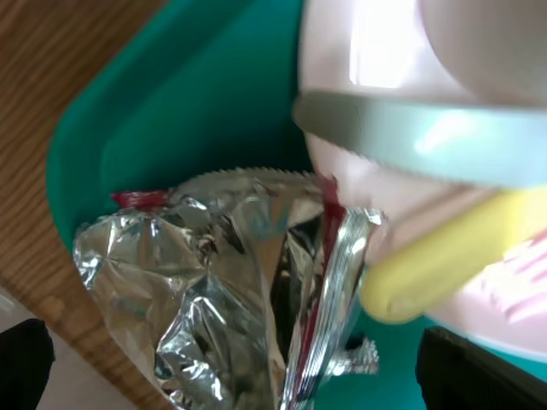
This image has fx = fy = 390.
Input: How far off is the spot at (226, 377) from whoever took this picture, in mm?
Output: I'd say 125 mm.
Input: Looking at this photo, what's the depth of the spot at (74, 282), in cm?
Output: Around 17.2 cm.
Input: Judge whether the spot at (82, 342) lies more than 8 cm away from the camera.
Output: yep
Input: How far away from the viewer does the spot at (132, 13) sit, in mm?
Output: The camera is 127 mm from the spot at (132, 13).
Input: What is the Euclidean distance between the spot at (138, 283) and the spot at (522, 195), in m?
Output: It comes to 0.120 m.
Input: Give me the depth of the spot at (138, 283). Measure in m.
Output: 0.130 m from the camera.
